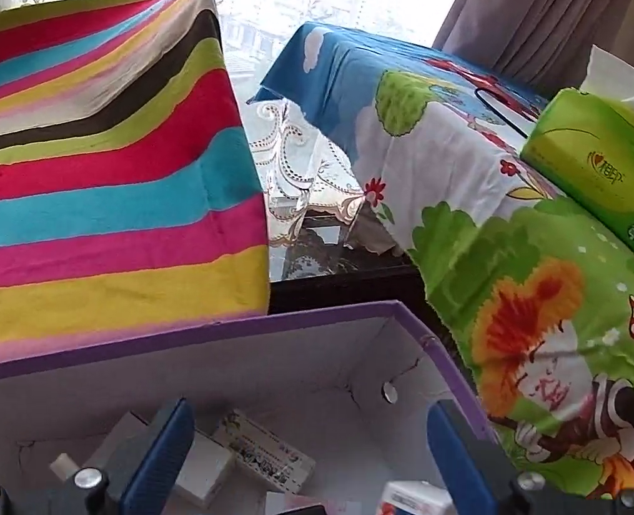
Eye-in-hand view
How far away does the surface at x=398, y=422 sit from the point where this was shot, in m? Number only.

0.265

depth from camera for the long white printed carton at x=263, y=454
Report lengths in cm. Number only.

23.7

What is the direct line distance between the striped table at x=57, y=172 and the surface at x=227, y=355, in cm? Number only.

24.2

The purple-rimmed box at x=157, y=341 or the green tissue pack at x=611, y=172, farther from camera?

green tissue pack

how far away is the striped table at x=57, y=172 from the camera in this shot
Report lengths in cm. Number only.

28.9

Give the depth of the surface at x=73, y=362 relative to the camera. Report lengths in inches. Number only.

6.6

